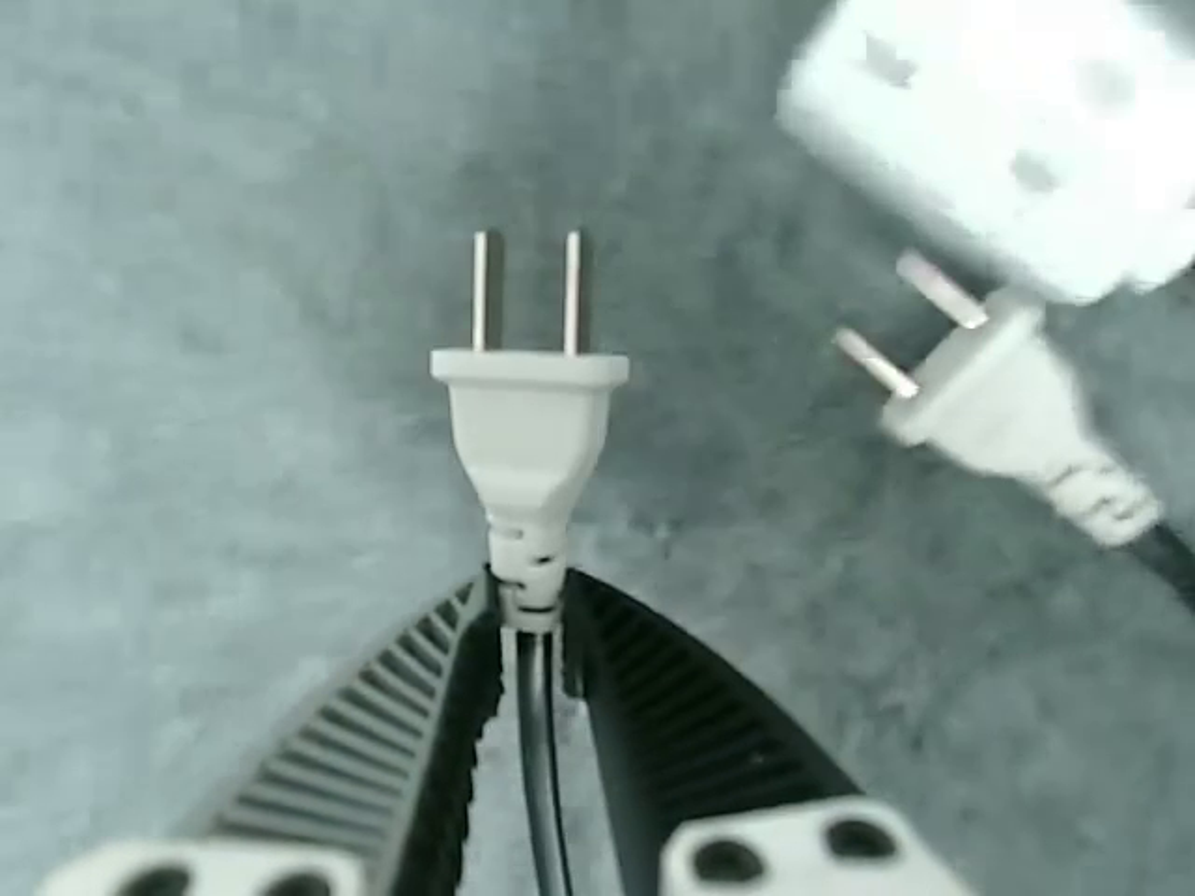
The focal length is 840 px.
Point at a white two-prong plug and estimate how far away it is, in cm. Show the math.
Pixel: (994, 396)
Edge pixels: (976, 471), (1044, 338)
Size in pixels = √((1044 − 976)² + (471 − 338)²) = 149 px
Actual size ≈ 2.0 cm
Distance from the camera = focal length × actual size ÷ size in pixels = 840 × 2.0 ÷ 149 = 11.3 cm
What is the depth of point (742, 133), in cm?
13.0
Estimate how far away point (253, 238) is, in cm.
14.9
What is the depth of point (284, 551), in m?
0.159
